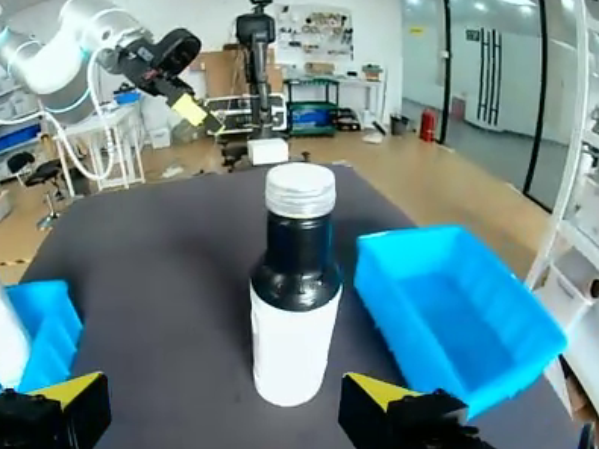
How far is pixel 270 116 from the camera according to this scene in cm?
256.1

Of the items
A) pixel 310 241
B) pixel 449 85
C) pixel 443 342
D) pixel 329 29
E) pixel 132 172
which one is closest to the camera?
pixel 310 241

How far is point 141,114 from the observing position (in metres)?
3.667

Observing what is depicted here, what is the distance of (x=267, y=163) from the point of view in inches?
101.22

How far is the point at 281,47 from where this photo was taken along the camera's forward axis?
4058mm

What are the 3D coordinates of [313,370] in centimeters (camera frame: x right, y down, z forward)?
(1.4, 11.4, 23.5)

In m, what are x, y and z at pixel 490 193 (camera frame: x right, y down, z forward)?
(1.914, -0.363, 2.777)

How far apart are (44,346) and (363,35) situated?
5241mm

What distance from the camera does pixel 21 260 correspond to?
61.64 inches

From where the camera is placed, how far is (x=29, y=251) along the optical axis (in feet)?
5.456

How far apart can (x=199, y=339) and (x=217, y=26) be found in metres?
4.476

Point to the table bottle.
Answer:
(290, 293)

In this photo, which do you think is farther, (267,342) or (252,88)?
(252,88)

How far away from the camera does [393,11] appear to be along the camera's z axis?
165.20 inches

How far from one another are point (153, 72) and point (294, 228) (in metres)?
0.323

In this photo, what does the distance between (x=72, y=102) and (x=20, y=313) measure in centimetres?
37.2

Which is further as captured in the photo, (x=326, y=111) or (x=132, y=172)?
(x=326, y=111)

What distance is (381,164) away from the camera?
3146 millimetres
